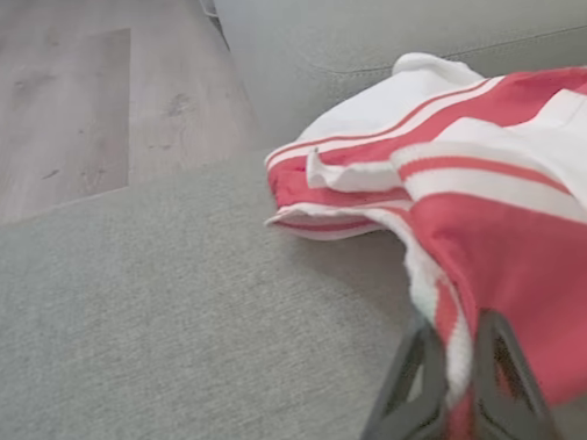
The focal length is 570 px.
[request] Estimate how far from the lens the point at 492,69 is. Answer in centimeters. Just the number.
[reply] 53.9
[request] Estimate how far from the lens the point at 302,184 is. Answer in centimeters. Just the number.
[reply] 25.1
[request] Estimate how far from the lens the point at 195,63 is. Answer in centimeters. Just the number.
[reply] 175.2
